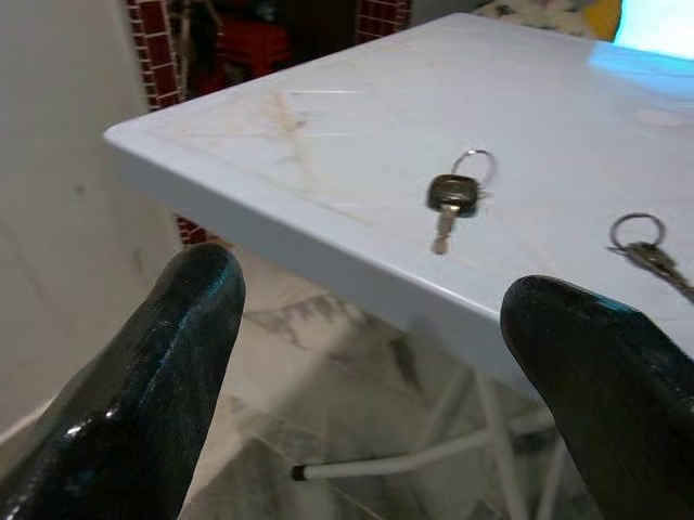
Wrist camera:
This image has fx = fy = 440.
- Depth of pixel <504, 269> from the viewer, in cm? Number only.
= 24.6
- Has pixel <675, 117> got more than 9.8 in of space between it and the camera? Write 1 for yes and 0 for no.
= 1
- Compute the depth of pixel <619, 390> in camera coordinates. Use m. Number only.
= 0.067
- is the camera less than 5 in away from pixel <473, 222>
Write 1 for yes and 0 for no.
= 0
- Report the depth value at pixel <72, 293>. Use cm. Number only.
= 81.3
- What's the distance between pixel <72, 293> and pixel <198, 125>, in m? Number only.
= 0.610
